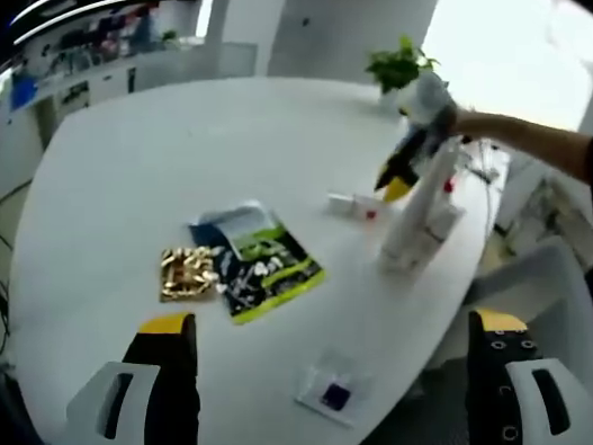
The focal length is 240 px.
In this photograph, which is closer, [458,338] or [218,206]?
[458,338]

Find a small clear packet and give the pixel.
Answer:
[330,390]

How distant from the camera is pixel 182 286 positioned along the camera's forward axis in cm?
23.0

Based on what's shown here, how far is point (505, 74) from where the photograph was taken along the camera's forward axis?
3.886ft

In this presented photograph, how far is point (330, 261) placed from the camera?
0.290 meters

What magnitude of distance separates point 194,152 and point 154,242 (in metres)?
0.227

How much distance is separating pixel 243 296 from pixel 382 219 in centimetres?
24.7

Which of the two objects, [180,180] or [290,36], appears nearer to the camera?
[180,180]

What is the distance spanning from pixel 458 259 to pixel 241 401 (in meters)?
0.365

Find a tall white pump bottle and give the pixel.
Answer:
(423, 201)

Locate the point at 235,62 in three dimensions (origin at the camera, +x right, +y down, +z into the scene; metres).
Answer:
(-0.531, -1.270, 1.575)

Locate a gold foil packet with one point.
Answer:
[188,274]

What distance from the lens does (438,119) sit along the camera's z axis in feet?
0.829

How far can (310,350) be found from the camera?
0.205 metres

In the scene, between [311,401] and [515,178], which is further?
[515,178]

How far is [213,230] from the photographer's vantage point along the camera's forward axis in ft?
0.957

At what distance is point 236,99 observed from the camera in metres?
0.703

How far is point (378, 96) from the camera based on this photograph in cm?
124.1

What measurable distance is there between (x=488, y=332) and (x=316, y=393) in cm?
16.4

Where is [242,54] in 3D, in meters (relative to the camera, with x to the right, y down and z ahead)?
(-0.484, -1.345, 1.565)
